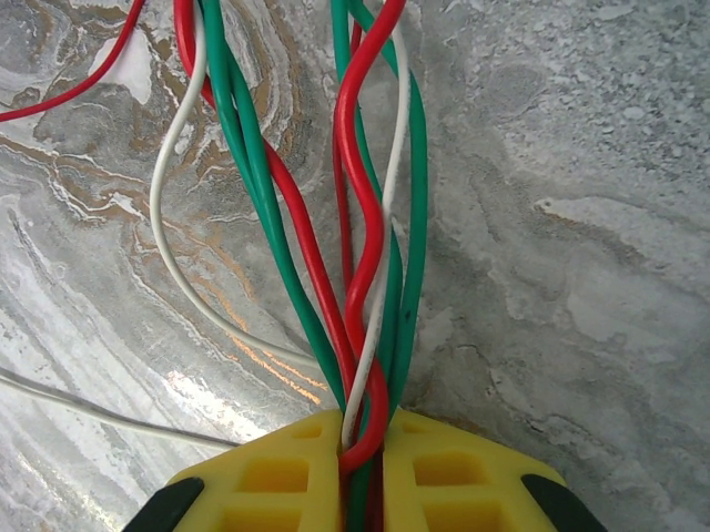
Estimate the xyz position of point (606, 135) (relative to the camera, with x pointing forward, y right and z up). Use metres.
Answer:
(0.084, 0.049, 0.026)

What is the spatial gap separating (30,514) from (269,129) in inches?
4.82

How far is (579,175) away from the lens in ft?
0.278

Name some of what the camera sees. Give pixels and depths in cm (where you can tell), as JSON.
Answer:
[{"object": "cables", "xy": [374, 223]}, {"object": "counter", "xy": [577, 222], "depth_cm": 8.5}]

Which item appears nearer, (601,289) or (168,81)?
(601,289)

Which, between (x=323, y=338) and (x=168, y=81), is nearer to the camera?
(x=323, y=338)

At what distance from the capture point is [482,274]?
0.292ft

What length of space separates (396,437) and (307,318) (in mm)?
27

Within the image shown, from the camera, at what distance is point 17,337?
0.120 m

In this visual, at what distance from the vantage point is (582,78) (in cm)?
8.5

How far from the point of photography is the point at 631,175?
8.2 centimetres

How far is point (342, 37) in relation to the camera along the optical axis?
93mm

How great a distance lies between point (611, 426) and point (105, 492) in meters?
0.121

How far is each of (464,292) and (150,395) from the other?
81 millimetres

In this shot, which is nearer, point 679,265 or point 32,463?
point 679,265

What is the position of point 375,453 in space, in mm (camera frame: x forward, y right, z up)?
(79, 3, -34)

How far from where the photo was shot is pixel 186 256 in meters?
0.107

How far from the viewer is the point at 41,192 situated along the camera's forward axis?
0.391 feet
